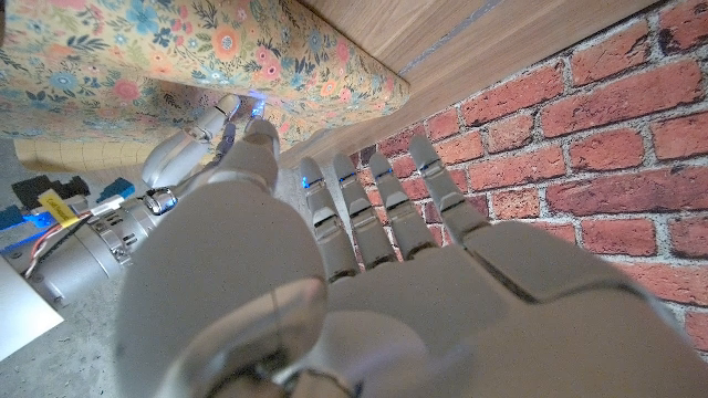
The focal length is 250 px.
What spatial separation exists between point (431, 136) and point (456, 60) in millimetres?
279

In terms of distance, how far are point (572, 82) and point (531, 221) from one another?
245 millimetres

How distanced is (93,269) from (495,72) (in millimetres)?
630

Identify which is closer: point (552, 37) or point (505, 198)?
point (552, 37)

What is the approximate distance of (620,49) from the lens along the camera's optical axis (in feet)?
1.276

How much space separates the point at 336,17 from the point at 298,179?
760 mm

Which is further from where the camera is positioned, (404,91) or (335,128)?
(335,128)

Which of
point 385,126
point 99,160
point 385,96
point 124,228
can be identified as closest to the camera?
point 124,228

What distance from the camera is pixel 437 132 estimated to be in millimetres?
652

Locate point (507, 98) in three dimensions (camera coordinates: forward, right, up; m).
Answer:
(0.517, 0.334, 0.205)

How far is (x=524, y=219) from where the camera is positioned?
52.4 cm

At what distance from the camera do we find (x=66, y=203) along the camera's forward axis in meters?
0.191

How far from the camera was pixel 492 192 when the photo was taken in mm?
567

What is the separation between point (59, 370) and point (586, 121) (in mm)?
1203

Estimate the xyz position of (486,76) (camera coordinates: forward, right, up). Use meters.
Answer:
(0.487, 0.273, 0.233)

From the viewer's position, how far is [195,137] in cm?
25.5

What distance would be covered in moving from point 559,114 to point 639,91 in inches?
3.79

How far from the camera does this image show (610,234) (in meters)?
0.427

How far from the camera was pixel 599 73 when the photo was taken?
409 millimetres

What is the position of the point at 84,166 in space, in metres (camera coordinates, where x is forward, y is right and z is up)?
(0.494, -0.529, 0.071)

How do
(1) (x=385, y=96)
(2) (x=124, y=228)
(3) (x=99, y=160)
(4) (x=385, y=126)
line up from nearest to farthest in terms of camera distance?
(2) (x=124, y=228)
(1) (x=385, y=96)
(3) (x=99, y=160)
(4) (x=385, y=126)

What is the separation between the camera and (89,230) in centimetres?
20.1

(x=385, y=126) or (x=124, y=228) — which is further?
(x=385, y=126)
